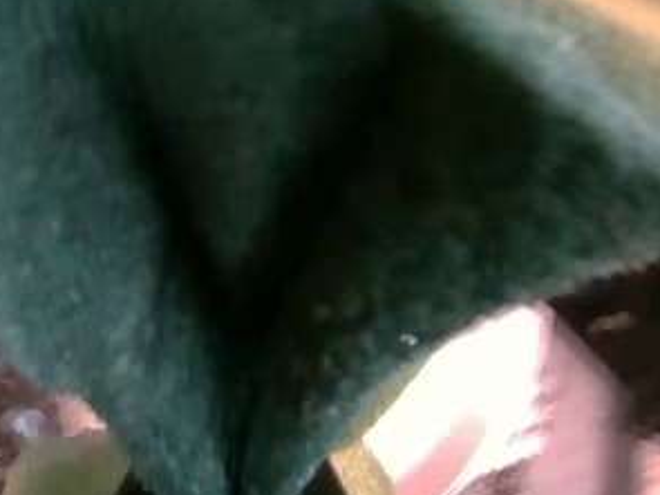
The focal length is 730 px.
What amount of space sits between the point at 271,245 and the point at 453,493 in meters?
0.29

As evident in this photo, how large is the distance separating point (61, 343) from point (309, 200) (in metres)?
0.03

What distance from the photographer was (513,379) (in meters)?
0.34

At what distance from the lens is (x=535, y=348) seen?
0.34 m

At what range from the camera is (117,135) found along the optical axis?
0.221 ft

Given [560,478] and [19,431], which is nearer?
[19,431]

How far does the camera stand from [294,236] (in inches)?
2.76

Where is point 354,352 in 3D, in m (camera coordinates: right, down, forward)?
(0.002, 0.009, 0.068)

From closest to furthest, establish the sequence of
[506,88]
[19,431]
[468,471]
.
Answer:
[506,88], [19,431], [468,471]

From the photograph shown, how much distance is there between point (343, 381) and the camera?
0.07 metres

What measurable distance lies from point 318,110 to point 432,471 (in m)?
0.28

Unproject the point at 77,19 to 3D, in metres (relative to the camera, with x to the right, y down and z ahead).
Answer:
(-0.024, -0.022, 0.066)

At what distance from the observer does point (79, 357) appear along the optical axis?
6.9 cm

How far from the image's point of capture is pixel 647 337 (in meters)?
0.24

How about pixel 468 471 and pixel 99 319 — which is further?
pixel 468 471

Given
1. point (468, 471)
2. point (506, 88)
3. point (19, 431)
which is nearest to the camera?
point (506, 88)

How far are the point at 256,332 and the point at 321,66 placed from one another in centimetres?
2.6

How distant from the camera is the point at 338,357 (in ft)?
0.22

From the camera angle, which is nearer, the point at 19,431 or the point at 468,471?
the point at 19,431

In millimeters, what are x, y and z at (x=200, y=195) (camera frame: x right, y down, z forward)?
(-13, -5, 69)

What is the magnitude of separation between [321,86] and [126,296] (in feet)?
0.09

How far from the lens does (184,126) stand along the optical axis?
6.7cm

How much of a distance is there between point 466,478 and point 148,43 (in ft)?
0.99
